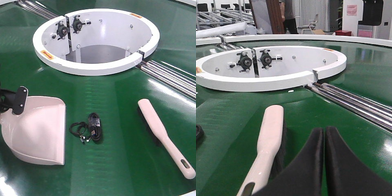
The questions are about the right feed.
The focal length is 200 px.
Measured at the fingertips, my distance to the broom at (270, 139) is 0.22 m.
